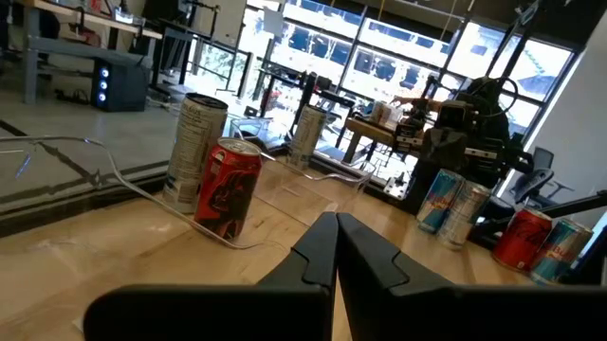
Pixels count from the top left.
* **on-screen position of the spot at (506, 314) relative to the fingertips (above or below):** Below
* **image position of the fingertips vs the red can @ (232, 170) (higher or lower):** Lower
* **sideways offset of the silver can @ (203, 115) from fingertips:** Left by 14 cm
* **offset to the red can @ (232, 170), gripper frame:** Left by 10 cm, then down by 6 cm, then forward by 25 cm
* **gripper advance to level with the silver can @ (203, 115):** 28 cm
